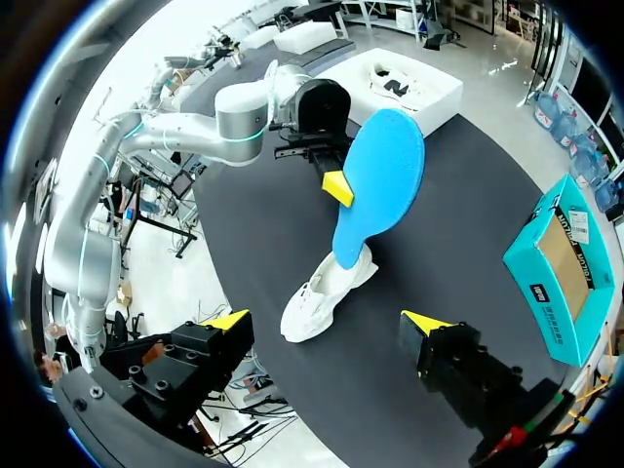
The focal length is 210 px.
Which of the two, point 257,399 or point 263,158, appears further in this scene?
point 257,399

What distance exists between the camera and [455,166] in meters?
0.461

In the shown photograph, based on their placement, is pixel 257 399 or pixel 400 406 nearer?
pixel 400 406

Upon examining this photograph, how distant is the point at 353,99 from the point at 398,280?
1.639ft

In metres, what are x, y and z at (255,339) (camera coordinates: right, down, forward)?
(-0.204, 0.288, 0.516)

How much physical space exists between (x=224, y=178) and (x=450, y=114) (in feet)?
2.818

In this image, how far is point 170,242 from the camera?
6.446 feet

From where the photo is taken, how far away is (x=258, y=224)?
0.607 meters

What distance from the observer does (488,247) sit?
1.276ft

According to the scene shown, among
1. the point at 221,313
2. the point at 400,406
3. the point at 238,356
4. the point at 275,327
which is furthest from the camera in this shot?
the point at 221,313

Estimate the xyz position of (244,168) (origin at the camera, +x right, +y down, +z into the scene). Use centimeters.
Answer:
(-31.3, -27.3, 70.2)

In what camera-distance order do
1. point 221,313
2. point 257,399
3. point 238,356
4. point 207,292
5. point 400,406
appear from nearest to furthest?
1. point 238,356
2. point 400,406
3. point 257,399
4. point 221,313
5. point 207,292

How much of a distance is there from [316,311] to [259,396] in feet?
3.222

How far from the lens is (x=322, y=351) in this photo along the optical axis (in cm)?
45.5

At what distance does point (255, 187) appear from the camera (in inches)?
25.68

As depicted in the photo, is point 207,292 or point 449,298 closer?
point 449,298

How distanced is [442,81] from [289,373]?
38.53 inches

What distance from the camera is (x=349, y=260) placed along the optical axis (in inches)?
11.43

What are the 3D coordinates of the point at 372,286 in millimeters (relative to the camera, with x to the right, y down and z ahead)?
(108, 108, 461)

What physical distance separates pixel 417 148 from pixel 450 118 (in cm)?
62.5

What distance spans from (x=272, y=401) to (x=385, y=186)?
1.081m

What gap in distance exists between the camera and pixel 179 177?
1.432 meters

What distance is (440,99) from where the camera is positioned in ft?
1.243
